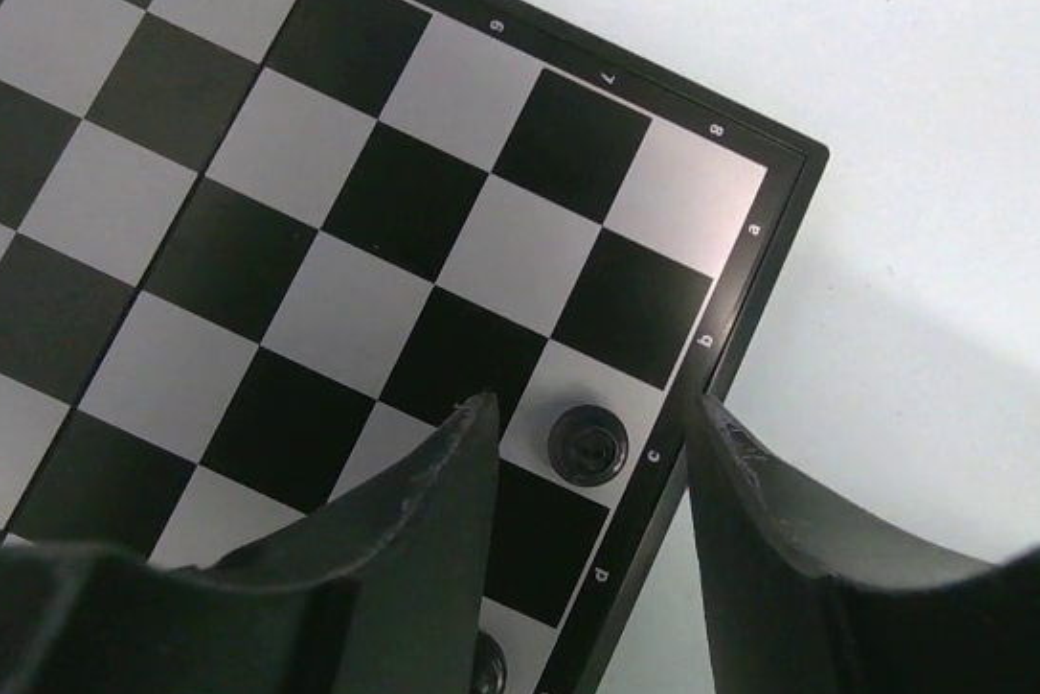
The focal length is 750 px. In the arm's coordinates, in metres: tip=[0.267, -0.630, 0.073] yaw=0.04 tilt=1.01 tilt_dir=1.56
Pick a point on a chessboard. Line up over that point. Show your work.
Chessboard: at (316, 192)
Spot straight below the gripper: (583, 399)
Gap right in the image ≈ -0.066 m
Gap up in the image ≈ 0.052 m
Image right, in the arm's axes = (cos(yaw), sin(yaw)) = (cos(0.04), sin(0.04)) = (0.999, 0.040)
Image up, in the arm's axes = (-sin(yaw), cos(yaw)) = (-0.040, 0.999)
Move = gap right × image right + gap up × image up = -0.066 × (0.999, 0.040) + 0.052 × (-0.040, 0.999) = (-0.068, 0.049) m
Target = tip + move = (0.267, -0.630) + (-0.068, 0.049) = (0.199, -0.581) m
Length of the move = √((-0.068)² + 0.049²) = 0.084 m
Already lined up (within 0.02 m)? 0.084 ≥ 0.02, so no
